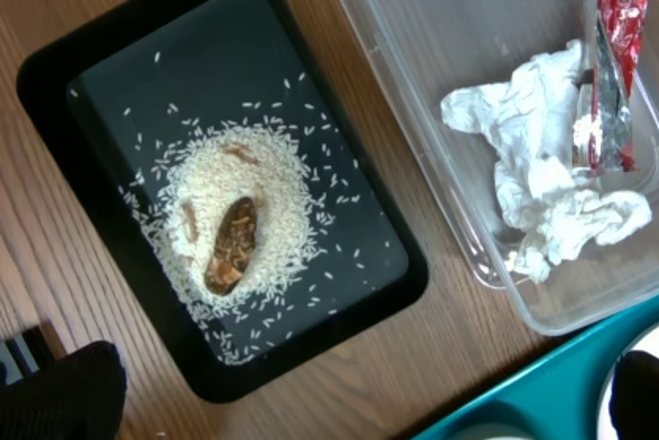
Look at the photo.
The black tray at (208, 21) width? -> approx. 7.5 in
